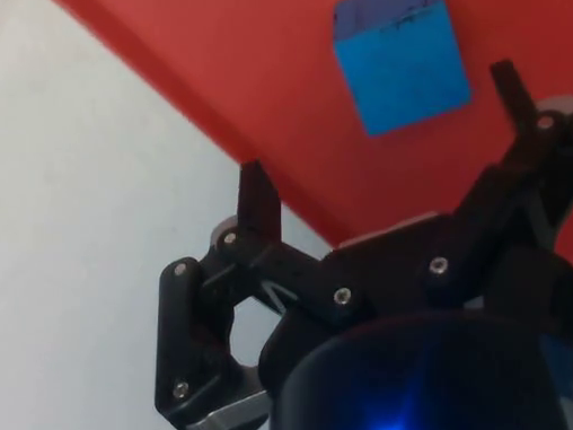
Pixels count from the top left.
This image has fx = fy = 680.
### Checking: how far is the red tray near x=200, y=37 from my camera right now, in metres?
About 0.353m from the camera.

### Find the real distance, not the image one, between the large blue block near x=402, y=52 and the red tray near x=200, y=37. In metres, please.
About 0.111m, straight-line.

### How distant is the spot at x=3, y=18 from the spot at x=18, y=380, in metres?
The distance is about 0.293m.

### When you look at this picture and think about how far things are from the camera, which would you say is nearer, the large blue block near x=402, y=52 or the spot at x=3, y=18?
The closer one is the large blue block near x=402, y=52.

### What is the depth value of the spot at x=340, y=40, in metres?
Around 0.298m.

